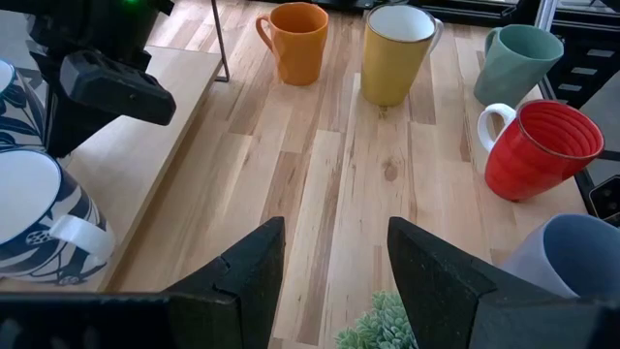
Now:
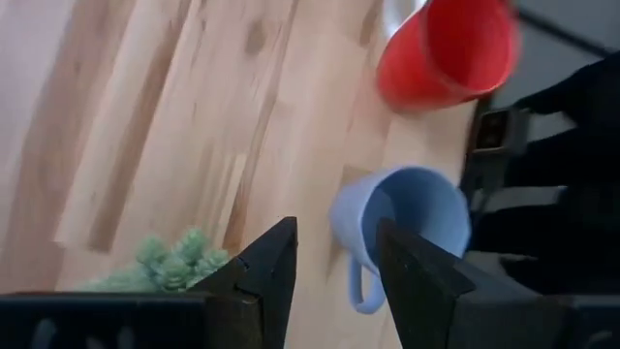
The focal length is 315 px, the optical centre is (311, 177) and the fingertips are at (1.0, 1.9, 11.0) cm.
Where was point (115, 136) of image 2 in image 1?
[309, 249]
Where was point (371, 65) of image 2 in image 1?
[478, 172]
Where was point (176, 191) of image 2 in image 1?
[361, 289]
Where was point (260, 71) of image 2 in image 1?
[399, 190]
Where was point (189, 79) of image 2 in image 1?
[352, 204]
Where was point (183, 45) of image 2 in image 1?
[344, 183]
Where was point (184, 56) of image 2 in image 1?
[346, 190]
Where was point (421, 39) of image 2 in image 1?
[523, 133]
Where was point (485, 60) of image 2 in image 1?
[575, 142]
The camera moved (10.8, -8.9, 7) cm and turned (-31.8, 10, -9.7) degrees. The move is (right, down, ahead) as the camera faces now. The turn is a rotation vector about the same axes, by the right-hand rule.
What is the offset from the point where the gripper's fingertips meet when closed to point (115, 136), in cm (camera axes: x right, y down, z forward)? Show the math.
In image 1: (309, 249)
Lens distortion: small
With the camera's turn undone = (309, 249) rotated by (31.8, -10, 9.7) degrees = (254, 63)
Disparity in x = 254 - 115 = 139 px
Pixels from centre = 254 - 311 = -57 px
Depth = (focal length * move right - pixels from centre * move ahead) / disparity = (315 * 10.8 - (-57) * 7) / 139 = (3402 - (-399)) / 139 = 3801 / 139 = 27.3 cm
Right of the camera ≈ -17.2 cm
Down from the camera ≈ -3.6 cm
From the fingertips = (right, down, depth) - fingertips = (-17.2, -3.6, 27.3) - (1.0, 1.9, 11.0) = (-18.2, -5.5, 16.3) cm
Would the fingertips close on that exact spot? no
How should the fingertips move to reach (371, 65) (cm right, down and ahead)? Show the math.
In image 1: (478, 172)
Lens distortion: small
With the camera's turn undone = (478, 172) rotated by (31.8, -10, 9.7) degrees = (445, 13)
Disparity in x = 445 - 371 = 74 px
Pixels from centre = 445 - 311 = 134 px
Depth = (focal length * move right - pixels from centre * move ahead) / disparity = (315 * 10.8 - 134 * 7) / 74 = (3402 - 938) / 74 = 2464 / 74 = 33.3 cm
Right of the camera = (x - centre x) * depth / focal length = (371 - 311) * 33.3 / 315 = 6.3 cm
Down from the camera = (y - centre y) * depth / focal length = (65 - 177) * 33.3 / 315 = -11.8 cm
From the fingertips = (right, down, depth) - fingertips = (6.3, -11.8, 33.3) - (1.0, 1.9, 11.0) = (5.3, -13.7, 22.3) cm
Would the fingertips close on that exact spot? no
